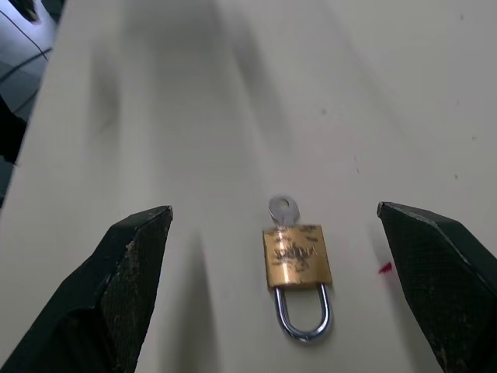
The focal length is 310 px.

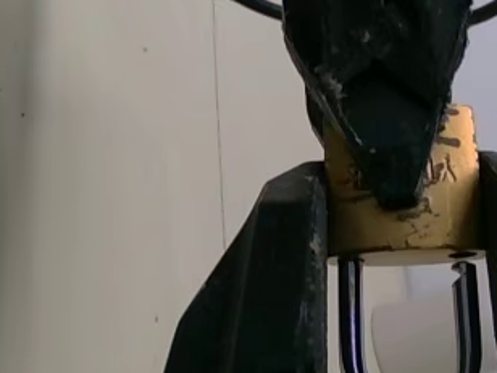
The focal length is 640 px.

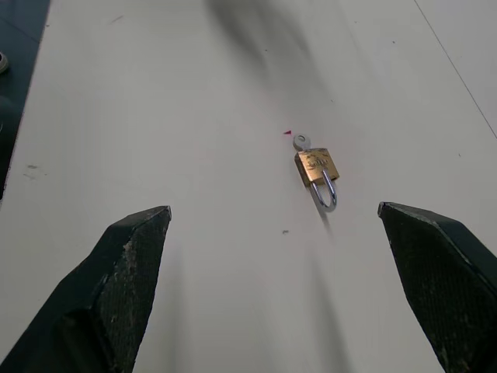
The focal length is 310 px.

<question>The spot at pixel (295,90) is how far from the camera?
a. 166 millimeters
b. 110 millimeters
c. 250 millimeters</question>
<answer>c.</answer>
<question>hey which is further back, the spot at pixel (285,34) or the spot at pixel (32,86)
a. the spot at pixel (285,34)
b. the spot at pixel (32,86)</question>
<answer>a.</answer>
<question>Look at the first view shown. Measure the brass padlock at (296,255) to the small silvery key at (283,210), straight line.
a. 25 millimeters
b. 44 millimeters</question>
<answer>a.</answer>
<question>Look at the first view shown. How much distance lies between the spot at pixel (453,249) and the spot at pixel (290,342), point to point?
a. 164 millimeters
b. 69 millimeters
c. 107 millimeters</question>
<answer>b.</answer>
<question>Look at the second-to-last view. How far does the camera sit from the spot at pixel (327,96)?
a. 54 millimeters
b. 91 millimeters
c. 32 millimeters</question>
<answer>b.</answer>
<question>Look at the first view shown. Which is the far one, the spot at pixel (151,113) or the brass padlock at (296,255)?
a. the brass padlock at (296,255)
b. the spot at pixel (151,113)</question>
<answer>b.</answer>
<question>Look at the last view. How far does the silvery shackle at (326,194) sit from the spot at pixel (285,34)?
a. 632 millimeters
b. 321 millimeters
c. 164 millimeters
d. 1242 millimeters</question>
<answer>c.</answer>
